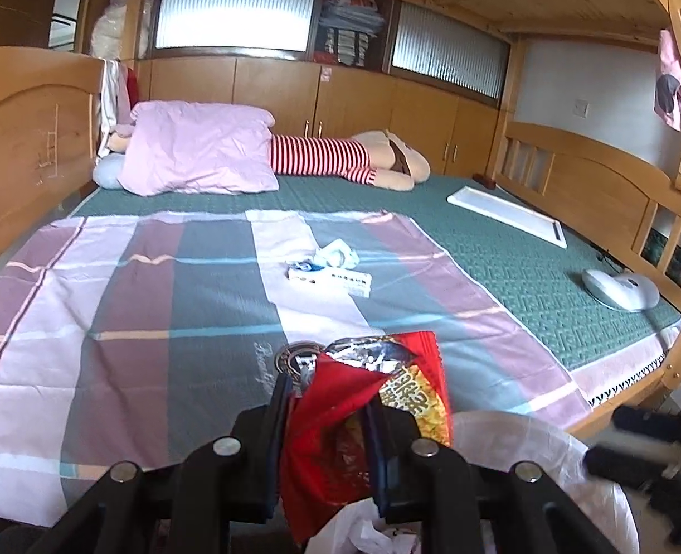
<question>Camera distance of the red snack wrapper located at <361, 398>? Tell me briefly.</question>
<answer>Roughly 3.7 inches from the viewpoint.</answer>
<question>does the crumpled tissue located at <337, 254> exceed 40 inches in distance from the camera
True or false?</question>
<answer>False.</answer>
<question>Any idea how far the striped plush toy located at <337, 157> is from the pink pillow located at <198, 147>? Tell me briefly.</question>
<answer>That's roughly 20.2 inches.</answer>
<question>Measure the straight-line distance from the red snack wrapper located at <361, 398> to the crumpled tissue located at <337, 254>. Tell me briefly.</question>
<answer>~18.8 inches</answer>
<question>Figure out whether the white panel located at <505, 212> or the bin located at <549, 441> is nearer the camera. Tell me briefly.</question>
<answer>That's the bin.</answer>
